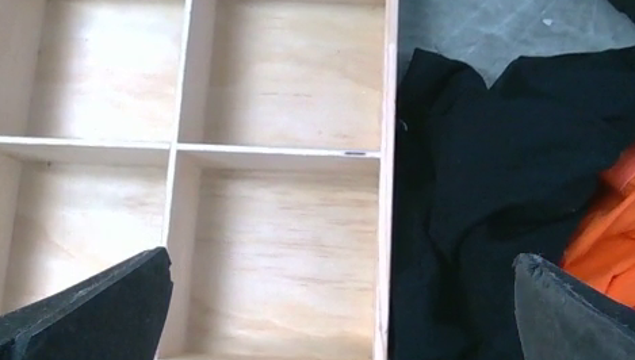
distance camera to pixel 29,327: 9.7 centimetres
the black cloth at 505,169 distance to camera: 26.8 centimetres
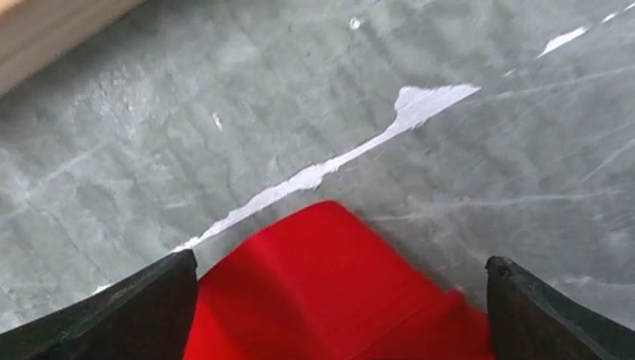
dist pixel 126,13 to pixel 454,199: 9.8 centimetres
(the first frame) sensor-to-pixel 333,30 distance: 37.0 centimetres
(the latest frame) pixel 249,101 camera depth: 15.6 centimetres
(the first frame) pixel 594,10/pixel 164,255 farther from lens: pixel 594,10
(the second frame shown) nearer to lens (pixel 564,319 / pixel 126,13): pixel 564,319
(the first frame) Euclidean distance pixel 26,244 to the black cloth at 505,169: 27.7 centimetres
